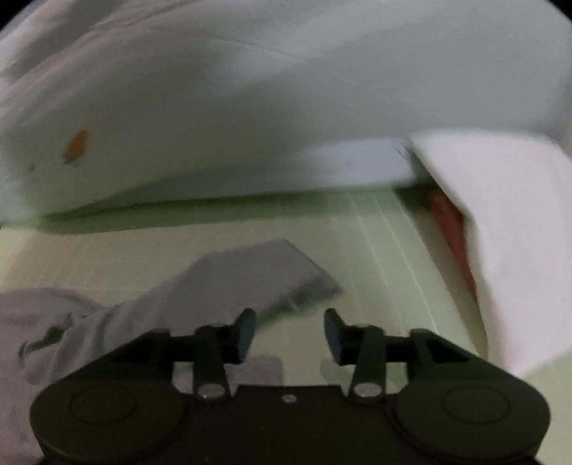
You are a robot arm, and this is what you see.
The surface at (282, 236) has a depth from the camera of 13.0 inches.
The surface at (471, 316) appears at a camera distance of 9.2 inches.
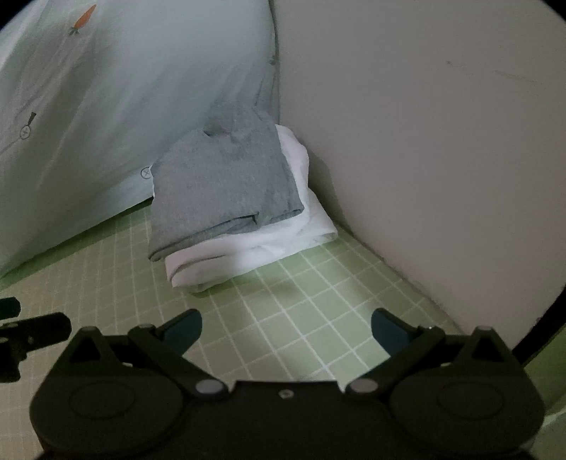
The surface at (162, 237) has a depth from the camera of 13.6 inches.
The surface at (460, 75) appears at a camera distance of 7.0 inches.
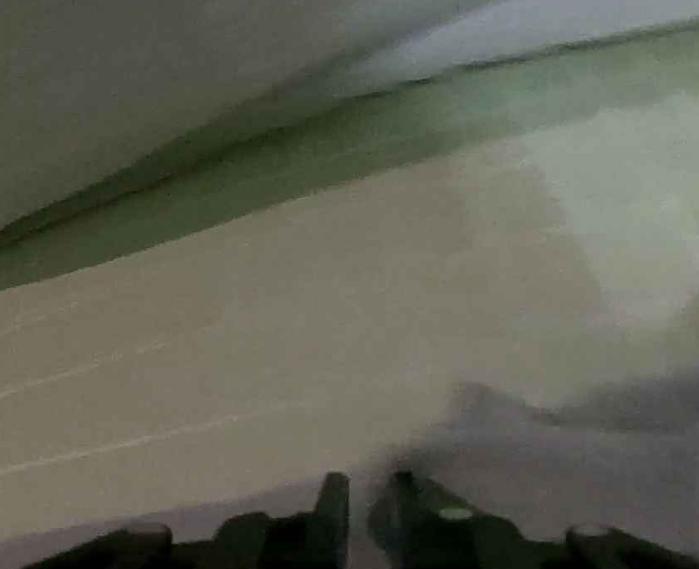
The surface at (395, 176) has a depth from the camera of 11.1 inches.
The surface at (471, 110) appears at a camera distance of 11.7 inches.
